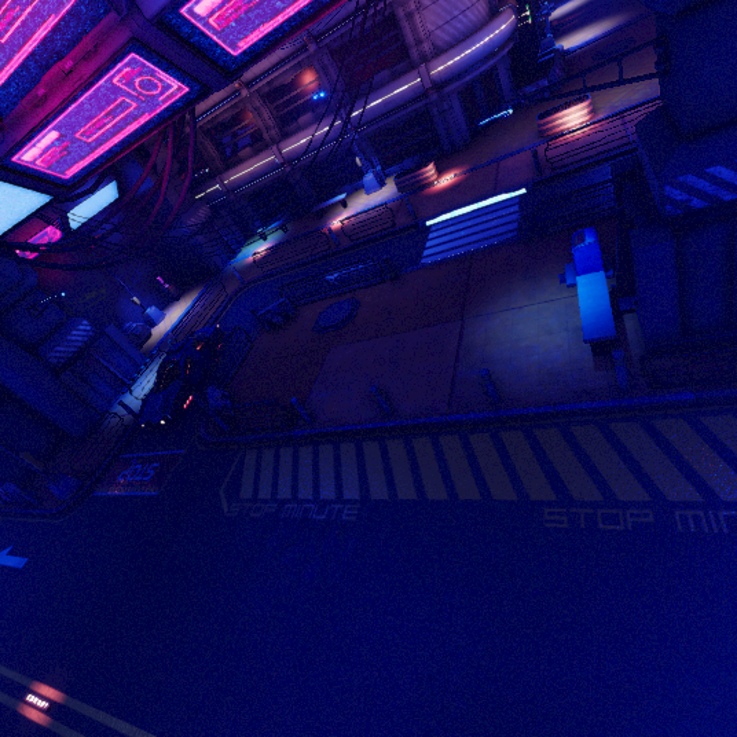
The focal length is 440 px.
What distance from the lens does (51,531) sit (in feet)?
53.0

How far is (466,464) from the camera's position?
10.2 meters

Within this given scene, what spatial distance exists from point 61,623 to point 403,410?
11716 mm

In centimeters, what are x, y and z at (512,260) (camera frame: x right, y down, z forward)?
(474, -359, 1492)

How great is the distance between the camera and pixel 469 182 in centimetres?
2121

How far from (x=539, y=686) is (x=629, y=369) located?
6.49m

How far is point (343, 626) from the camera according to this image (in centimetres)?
876

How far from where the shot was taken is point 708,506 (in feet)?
24.9

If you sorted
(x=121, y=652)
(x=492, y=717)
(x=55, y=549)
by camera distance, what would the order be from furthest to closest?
(x=55, y=549), (x=121, y=652), (x=492, y=717)

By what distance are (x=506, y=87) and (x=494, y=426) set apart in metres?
22.8

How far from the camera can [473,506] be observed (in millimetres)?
9394

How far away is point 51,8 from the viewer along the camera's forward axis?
218 inches

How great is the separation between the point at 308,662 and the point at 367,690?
140cm

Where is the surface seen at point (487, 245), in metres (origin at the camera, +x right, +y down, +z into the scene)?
(4.30, -4.49, 16.31)

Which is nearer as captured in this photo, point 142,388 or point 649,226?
point 649,226

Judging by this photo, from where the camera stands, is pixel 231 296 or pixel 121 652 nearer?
pixel 121 652

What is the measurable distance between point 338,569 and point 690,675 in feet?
20.1

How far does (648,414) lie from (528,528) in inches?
134

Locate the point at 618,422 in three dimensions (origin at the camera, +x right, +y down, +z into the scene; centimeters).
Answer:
(510, 112, 935)

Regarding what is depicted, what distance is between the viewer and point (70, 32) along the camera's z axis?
5.74 m

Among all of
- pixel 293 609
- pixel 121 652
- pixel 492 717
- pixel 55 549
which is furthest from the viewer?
pixel 55 549

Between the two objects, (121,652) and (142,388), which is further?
(142,388)

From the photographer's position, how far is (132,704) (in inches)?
375
